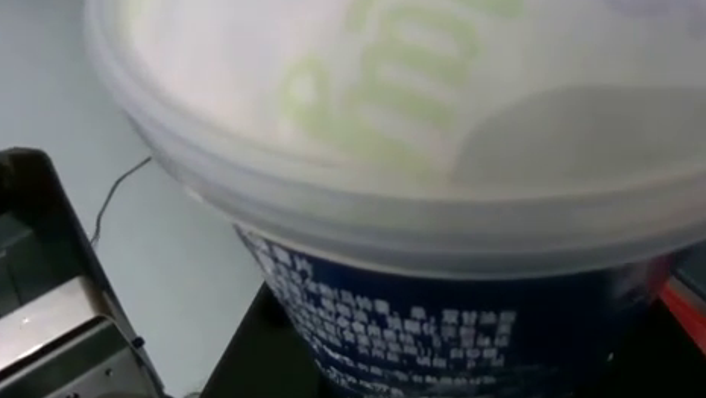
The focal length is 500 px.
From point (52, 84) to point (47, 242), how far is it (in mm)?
1546

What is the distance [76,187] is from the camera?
1.57 meters

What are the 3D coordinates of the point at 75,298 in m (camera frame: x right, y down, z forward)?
(-0.262, 0.095, 0.498)

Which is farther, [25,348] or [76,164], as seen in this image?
[76,164]

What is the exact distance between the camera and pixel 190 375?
4.129 feet

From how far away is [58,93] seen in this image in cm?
178.5

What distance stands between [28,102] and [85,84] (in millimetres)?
205

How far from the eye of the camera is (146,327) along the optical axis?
4.422 ft

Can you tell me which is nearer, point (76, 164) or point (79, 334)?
point (79, 334)

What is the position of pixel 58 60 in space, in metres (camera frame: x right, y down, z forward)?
(-1.046, -0.498, 1.872)

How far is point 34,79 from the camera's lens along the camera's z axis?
1845mm

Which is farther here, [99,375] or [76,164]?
[76,164]

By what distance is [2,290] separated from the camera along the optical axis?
497 mm

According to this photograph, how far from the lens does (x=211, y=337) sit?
50.63 inches

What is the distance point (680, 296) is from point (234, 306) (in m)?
1.18

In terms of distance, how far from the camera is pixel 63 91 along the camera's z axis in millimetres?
1784

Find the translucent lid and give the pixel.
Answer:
[494,60]

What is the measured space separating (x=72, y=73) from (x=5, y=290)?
1.56 m
